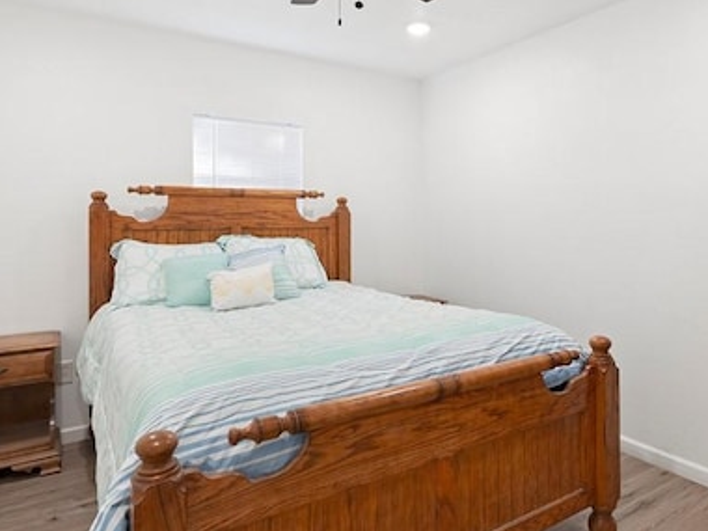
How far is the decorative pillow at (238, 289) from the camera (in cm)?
271.7
